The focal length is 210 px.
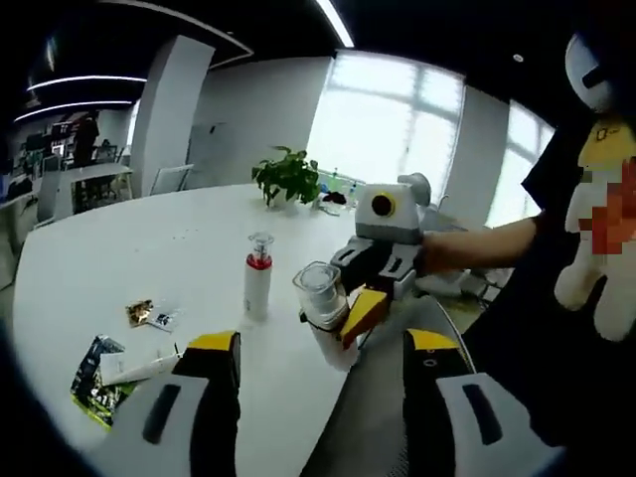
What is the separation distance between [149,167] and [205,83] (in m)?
2.151

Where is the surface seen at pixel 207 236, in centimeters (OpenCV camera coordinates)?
(-39.1, -0.7, 63.5)

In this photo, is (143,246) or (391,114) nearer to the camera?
(143,246)

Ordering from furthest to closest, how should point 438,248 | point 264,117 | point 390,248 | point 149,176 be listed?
1. point 264,117
2. point 149,176
3. point 438,248
4. point 390,248

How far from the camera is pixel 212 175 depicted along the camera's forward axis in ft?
9.988

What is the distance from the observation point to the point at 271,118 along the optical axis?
254.3 centimetres

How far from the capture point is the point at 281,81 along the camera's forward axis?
7.752ft

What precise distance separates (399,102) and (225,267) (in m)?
2.589

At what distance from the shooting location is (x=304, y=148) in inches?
100.02

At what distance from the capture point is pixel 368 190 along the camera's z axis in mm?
222

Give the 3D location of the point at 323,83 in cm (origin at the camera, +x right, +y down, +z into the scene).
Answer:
(0.7, -203.1, 223.2)

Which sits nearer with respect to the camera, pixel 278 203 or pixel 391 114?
pixel 278 203

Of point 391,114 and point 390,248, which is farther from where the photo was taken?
point 391,114

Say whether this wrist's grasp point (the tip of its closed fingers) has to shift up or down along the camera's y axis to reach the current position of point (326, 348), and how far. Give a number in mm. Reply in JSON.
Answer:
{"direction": "down", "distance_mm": 46}

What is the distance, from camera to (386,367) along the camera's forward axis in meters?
0.293

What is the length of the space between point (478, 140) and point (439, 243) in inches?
101.02

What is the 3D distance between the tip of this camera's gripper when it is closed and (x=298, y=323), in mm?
301

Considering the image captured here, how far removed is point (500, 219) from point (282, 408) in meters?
2.887

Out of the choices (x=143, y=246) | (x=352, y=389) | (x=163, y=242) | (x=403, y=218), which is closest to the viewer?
(x=403, y=218)

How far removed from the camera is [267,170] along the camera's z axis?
1.030 meters

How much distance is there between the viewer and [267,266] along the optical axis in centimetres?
33.9

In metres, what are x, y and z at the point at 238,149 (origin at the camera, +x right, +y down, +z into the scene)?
(-1.264, -1.331, 2.790)

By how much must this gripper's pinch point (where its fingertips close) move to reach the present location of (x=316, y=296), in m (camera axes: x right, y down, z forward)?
(-0.002, -0.012, 0.010)

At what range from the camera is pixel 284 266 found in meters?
0.590

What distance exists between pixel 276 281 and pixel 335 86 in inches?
106.03

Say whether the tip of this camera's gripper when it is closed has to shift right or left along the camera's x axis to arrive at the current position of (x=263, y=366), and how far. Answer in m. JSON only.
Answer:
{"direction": "left", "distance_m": 0.092}

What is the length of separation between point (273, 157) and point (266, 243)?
8.778 feet
